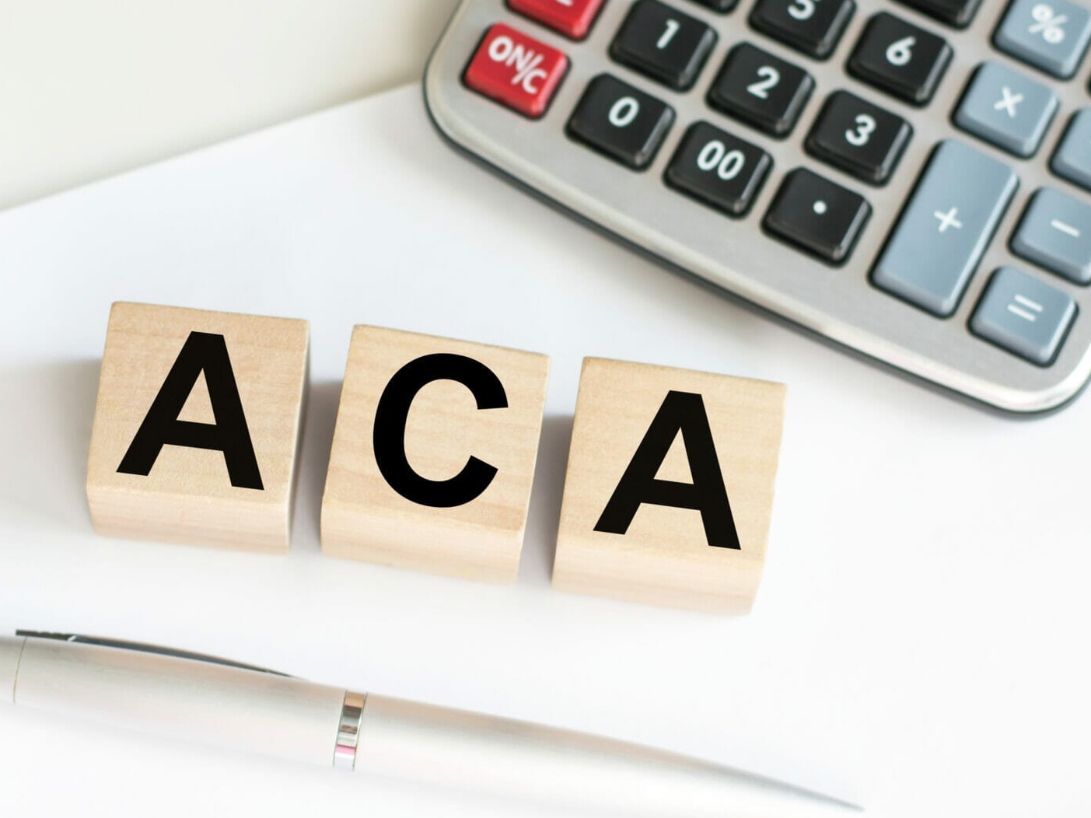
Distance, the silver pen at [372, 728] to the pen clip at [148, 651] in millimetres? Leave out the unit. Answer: 34
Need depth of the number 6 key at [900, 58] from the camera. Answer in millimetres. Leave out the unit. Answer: 275
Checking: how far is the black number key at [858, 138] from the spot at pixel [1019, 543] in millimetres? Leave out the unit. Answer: 66
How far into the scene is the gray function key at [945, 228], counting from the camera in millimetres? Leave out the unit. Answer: 267
